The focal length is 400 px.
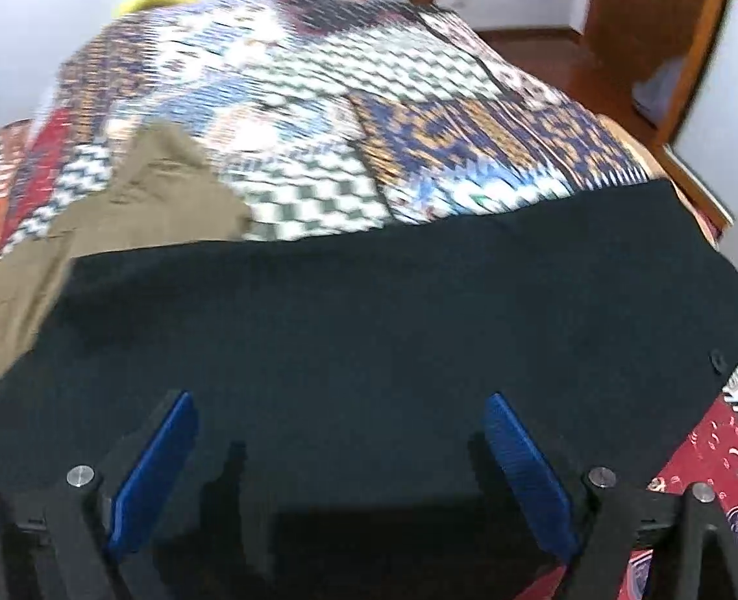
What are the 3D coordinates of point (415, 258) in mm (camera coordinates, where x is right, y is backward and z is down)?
(25, -216, -23)

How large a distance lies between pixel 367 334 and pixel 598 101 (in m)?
1.808

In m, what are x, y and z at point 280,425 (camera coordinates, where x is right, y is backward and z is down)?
(-0.038, -0.167, 0.055)

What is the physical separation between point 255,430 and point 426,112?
0.325 m

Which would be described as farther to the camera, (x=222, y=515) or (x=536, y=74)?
(x=536, y=74)

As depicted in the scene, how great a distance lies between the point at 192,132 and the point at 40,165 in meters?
0.278

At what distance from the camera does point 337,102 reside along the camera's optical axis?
0.329m

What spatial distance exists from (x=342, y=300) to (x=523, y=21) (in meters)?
2.232

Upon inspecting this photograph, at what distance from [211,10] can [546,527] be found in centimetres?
73.7

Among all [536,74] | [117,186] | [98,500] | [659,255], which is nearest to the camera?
[98,500]

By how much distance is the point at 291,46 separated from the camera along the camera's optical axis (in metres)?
0.450

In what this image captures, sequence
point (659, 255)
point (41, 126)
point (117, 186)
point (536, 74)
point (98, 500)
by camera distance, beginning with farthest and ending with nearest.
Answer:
1. point (536, 74)
2. point (41, 126)
3. point (117, 186)
4. point (659, 255)
5. point (98, 500)

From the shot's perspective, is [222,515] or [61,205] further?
[61,205]

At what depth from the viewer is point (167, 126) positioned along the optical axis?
29.9 centimetres

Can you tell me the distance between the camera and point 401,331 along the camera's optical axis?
19.3 centimetres

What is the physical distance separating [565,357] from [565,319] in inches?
0.96

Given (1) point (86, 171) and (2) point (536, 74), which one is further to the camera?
(2) point (536, 74)

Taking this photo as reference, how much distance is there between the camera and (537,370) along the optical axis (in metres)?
0.181

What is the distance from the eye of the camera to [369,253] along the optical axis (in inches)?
8.37

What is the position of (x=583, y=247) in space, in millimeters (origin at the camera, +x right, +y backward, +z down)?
(142, -236, -34)

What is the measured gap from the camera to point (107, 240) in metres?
0.255

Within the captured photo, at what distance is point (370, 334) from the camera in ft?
0.627

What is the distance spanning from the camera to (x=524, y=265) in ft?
0.729
